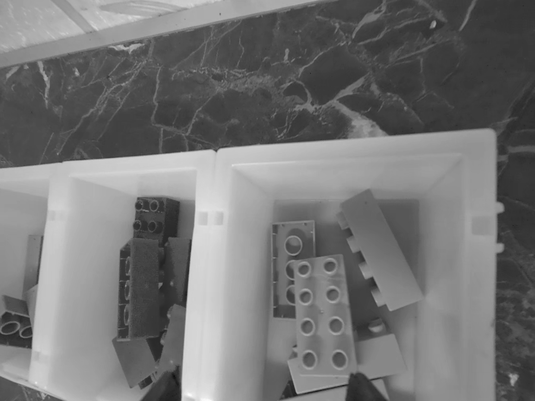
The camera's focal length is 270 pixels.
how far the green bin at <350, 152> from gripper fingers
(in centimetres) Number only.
9.6
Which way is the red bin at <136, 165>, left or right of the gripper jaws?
left
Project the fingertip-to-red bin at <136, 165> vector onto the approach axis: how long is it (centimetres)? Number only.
9.8
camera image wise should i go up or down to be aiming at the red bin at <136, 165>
up
